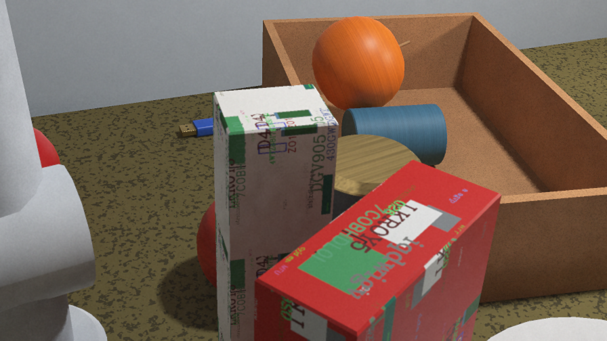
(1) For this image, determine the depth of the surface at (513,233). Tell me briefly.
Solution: About 46 centimetres.
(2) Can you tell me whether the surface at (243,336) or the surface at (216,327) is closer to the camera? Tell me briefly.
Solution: Pretty sure it's the surface at (243,336).
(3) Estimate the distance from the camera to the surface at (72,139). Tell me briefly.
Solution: It's about 64 centimetres away.
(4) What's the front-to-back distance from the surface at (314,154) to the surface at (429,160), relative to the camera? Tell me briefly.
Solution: Approximately 29 centimetres.
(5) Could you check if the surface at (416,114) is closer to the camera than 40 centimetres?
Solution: No.
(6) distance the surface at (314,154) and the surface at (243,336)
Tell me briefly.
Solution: About 10 centimetres.
